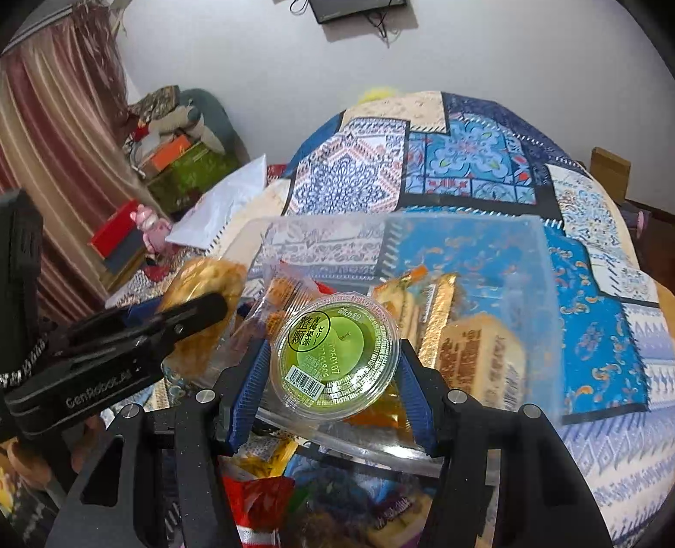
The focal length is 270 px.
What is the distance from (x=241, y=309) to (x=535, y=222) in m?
0.216

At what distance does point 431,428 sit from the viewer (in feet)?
0.213

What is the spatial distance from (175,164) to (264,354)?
1505 millimetres

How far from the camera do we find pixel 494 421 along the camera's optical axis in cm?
6.2

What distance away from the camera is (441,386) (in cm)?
8.0

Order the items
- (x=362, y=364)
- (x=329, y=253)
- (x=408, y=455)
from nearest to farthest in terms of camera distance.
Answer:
(x=362, y=364)
(x=408, y=455)
(x=329, y=253)

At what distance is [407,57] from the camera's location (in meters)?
0.856

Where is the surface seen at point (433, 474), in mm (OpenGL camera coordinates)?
(62, -126, -125)

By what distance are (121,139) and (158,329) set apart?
2.117 metres

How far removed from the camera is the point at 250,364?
92mm

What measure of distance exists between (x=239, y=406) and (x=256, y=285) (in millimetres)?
234

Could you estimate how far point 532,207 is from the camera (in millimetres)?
279

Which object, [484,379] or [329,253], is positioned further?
[329,253]

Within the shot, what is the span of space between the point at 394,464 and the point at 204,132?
1.680 metres

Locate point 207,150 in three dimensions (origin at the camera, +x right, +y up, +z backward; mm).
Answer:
(-761, 735, -1323)

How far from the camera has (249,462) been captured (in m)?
0.143

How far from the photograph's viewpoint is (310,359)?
0.107 m

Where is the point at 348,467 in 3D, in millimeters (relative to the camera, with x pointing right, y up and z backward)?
(9, -128, -144)

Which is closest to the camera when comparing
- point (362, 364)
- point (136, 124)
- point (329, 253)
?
point (362, 364)

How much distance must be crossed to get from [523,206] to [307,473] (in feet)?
1.244

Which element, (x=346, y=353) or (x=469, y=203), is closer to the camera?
(x=346, y=353)

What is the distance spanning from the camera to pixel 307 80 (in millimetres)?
1079
